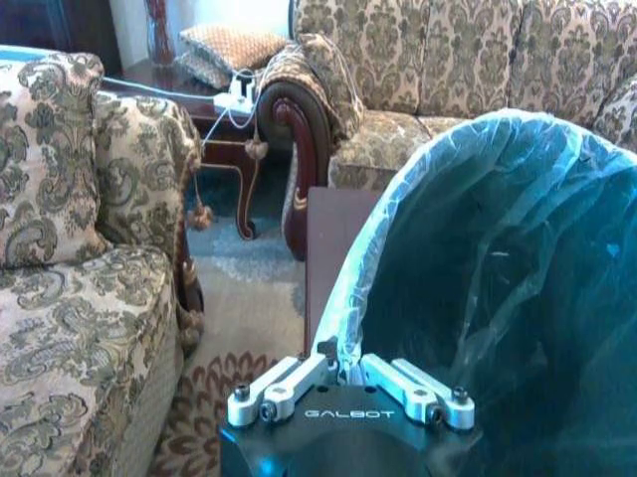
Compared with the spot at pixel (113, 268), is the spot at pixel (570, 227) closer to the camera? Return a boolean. True
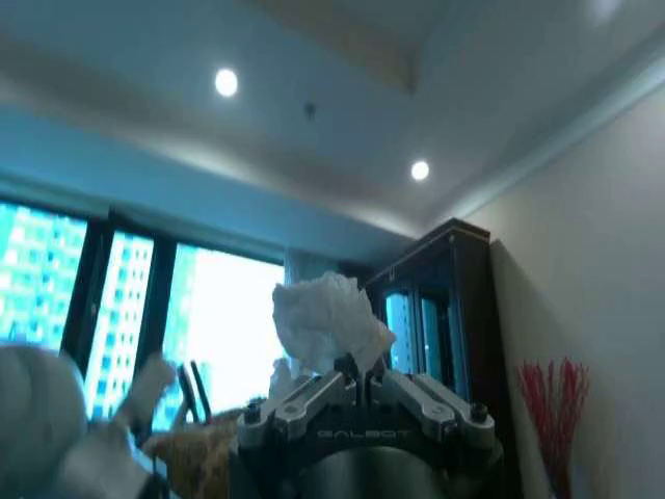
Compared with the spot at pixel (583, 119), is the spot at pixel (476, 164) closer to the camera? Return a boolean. False
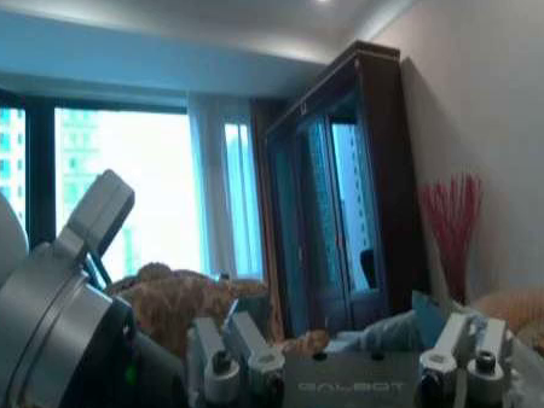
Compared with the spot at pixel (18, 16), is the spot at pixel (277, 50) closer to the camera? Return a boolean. False
